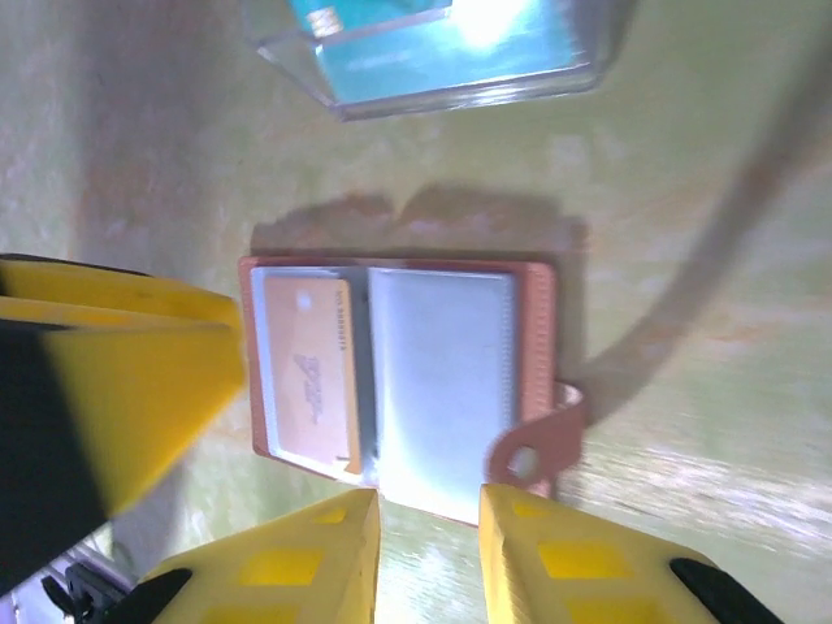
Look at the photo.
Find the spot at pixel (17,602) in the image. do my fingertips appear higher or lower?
higher
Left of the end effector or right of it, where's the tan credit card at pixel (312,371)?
left
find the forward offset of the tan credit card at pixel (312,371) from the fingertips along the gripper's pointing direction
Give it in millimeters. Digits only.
124
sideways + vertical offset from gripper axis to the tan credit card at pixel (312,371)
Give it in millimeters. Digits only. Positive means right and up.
(-49, -45)
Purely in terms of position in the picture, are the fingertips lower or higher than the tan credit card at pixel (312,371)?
lower
